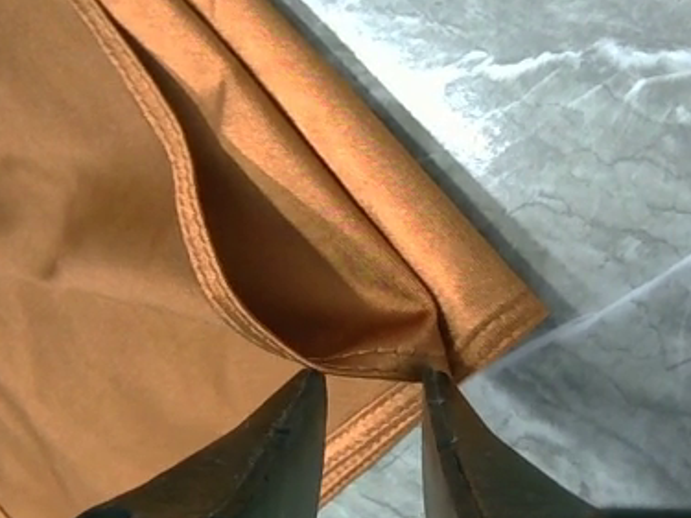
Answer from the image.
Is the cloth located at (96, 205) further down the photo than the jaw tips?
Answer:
no
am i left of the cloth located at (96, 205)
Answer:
no
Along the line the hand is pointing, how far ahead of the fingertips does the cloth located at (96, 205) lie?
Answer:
approximately 6.5cm
